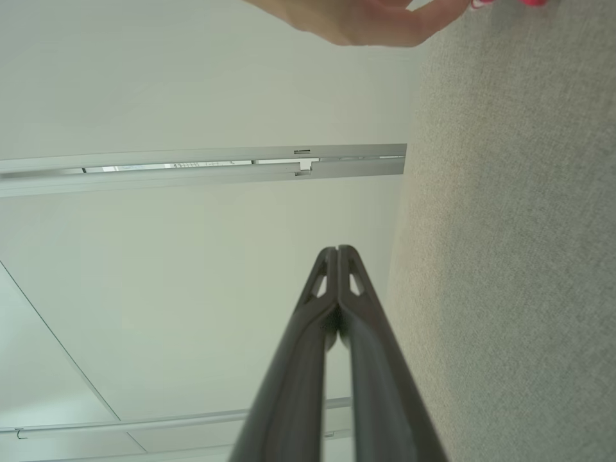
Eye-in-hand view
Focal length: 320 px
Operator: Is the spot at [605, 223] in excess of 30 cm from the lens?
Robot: no
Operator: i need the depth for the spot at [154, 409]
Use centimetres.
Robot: 109.3 cm
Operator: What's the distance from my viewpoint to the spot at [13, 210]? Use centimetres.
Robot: 68.5 cm
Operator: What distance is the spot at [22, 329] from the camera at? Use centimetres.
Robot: 85.9 cm
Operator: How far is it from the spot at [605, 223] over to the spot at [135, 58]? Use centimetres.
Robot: 66.6 cm
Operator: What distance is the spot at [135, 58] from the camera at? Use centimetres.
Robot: 54.6 cm
